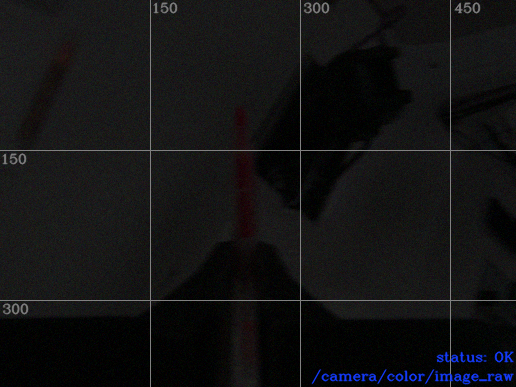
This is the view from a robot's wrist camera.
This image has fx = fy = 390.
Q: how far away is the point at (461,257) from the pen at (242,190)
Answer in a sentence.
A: I get 647 mm.
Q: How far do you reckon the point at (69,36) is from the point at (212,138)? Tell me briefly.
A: ~163 mm
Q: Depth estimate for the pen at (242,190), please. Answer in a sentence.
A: I'd estimate 125 mm.
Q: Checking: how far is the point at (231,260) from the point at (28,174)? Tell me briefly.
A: ~267 mm
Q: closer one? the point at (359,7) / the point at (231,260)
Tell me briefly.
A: The point at (231,260).
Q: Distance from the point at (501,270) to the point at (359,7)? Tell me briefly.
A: ~551 mm
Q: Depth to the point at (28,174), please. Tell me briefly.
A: Looks like 318 mm.
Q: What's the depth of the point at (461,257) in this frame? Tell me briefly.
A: Looks like 653 mm.
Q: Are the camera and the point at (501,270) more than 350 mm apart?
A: Yep.
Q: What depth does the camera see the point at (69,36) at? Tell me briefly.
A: Roughly 359 mm from the viewpoint.
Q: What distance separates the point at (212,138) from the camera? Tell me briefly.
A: 424 mm from the camera.
